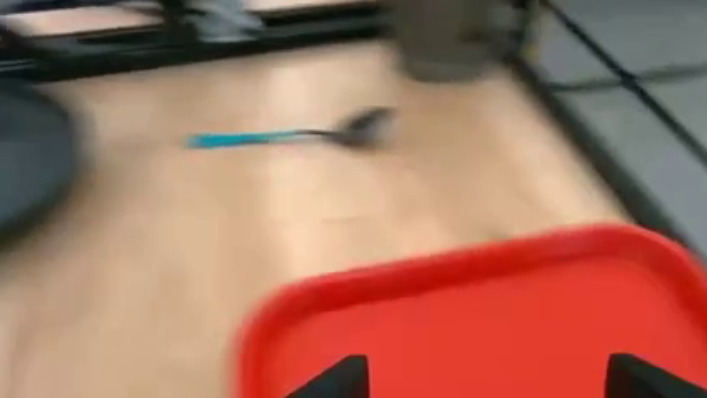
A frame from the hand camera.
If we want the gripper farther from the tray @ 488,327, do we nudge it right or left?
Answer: left
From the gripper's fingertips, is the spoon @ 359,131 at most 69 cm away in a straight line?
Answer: yes
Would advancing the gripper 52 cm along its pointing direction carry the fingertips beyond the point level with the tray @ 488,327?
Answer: yes
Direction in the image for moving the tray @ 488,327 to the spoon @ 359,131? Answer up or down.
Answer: up
